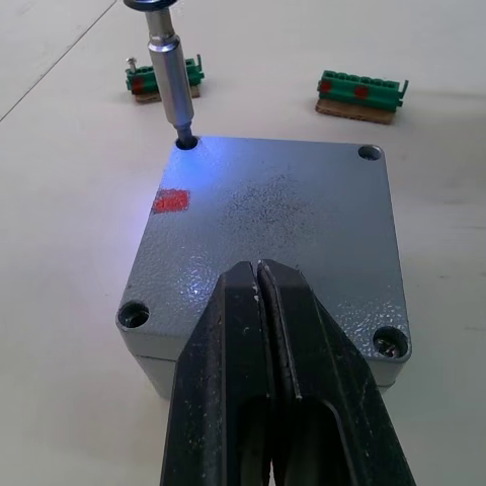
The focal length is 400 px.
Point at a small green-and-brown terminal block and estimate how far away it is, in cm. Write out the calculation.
Pixel: (352, 96)
Endpoints: (319, 92), (402, 103)
Apparent size = √((402 - 319)² + (103 - 92)²) = 84 px
Real size ≈ 4.5 cm
Depth = focal length · real size / apparent size = 400 · 4.5 / 84 = 21.4 cm
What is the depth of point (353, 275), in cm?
10.8
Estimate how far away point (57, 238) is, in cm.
18.1
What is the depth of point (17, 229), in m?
0.19
